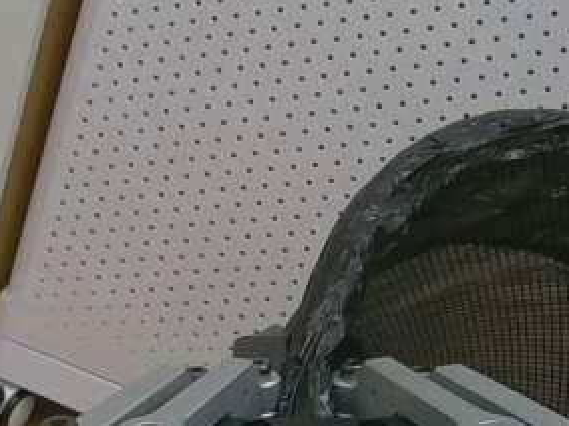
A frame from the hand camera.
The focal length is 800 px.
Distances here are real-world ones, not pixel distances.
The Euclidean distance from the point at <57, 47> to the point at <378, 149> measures 11.7 inches.
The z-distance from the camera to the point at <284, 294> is 27.8 inches.
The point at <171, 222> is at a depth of 27.9 inches.
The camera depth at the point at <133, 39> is 26.5 inches.
